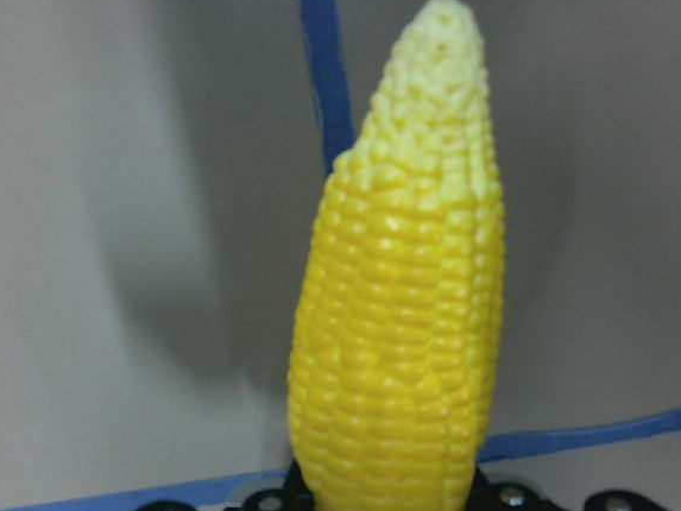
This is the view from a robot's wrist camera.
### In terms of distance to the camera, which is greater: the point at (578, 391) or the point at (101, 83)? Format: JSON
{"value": "point at (578, 391)"}

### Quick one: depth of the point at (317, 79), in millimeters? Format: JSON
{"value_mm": 164}

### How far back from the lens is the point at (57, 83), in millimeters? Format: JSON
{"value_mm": 162}

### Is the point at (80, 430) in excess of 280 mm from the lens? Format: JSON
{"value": false}

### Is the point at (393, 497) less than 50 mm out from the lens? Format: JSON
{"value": false}

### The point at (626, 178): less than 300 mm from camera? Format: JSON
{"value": true}

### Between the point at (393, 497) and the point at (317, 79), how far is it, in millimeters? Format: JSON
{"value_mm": 116}

